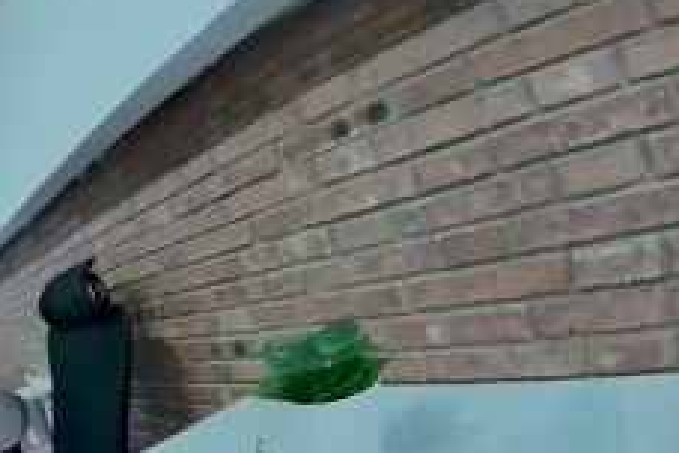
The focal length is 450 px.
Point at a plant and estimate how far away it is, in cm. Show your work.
Pixel: (332, 365)
Edges: (260, 387), (376, 348)
Size in pixels = sqrt((376 - 260)^2 + (387 - 348)^2) = 122 px
Real size ≈ 13.8 cm
Distance = focal length * real size / size in pixels = 450 * 13.8 / 122 = 50.9 cm
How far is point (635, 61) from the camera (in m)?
0.425
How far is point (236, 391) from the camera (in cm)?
101.5
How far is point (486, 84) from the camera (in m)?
0.551
